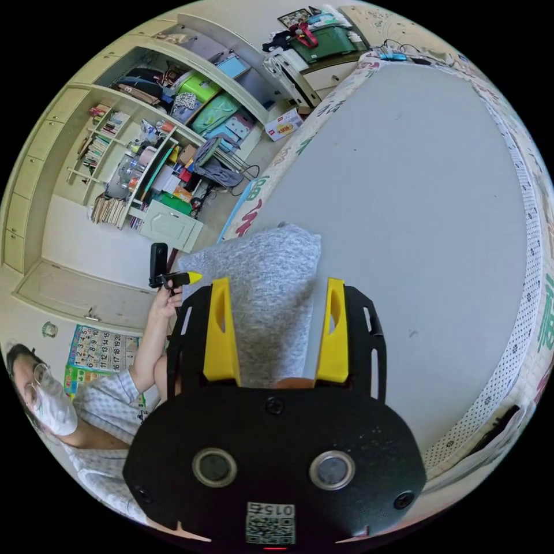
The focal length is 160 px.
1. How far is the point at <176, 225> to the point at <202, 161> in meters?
About 1.20 m.
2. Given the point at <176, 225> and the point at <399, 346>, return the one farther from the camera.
The point at <176, 225> is the more distant one.
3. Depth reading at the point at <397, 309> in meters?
It's about 0.21 m away.
